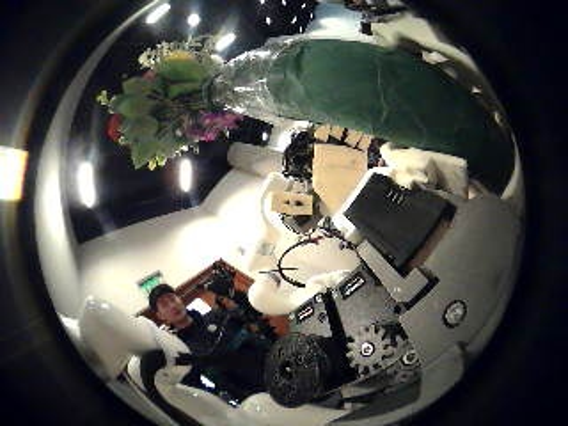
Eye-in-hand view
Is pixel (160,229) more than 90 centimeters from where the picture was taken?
Yes.
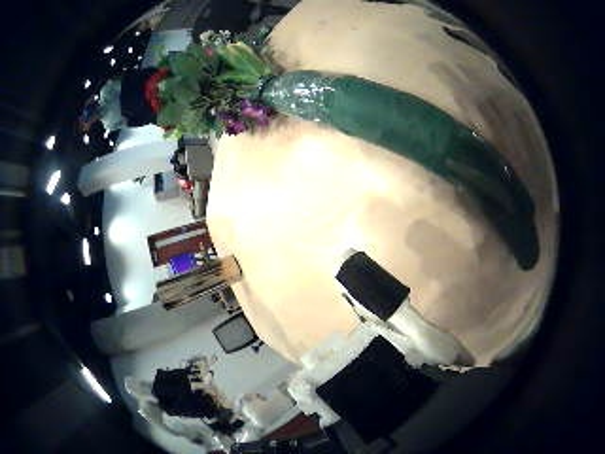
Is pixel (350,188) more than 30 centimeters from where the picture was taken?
No.
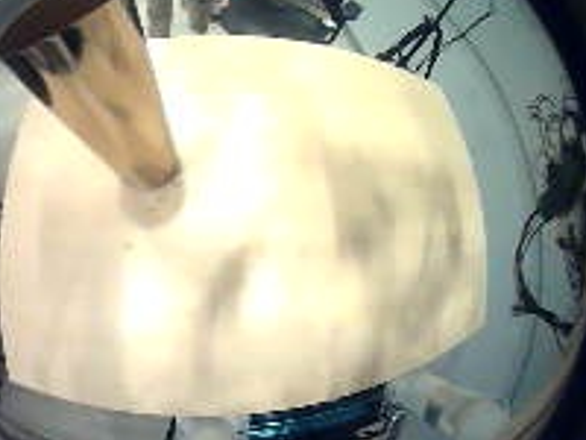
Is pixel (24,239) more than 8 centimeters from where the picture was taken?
Yes.
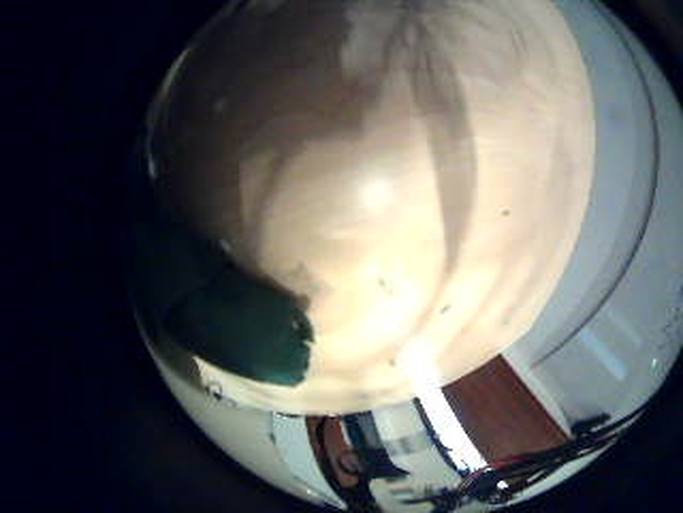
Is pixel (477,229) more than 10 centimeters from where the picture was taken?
No.
